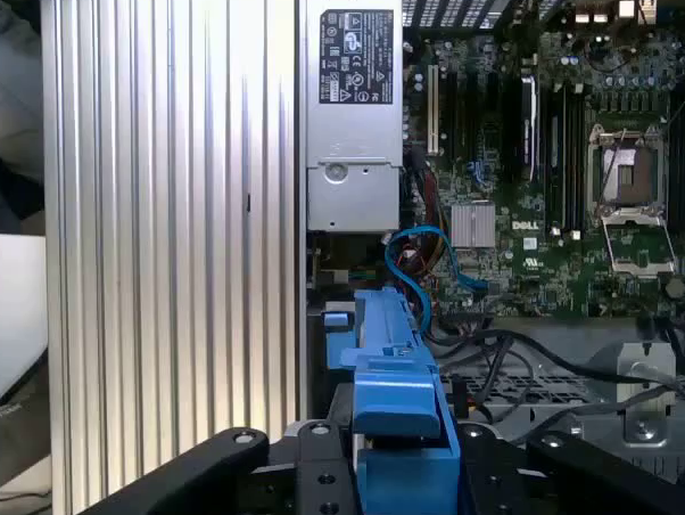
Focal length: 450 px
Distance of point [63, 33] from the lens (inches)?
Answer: Point [63, 33] lies at roughly 18.8 inches from the camera.
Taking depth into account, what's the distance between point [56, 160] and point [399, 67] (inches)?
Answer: Between point [56, 160] and point [399, 67], the distance is 15.1 inches.
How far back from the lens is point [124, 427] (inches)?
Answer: Looking through the camera, point [124, 427] is about 18.7 inches away.
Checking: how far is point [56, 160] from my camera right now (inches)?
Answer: Point [56, 160] has a depth from the camera of 18.8 inches.
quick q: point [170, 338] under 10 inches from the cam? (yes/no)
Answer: no
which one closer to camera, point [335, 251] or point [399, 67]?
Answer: Between point [335, 251] and point [399, 67], the one that comes first in depth is point [399, 67].
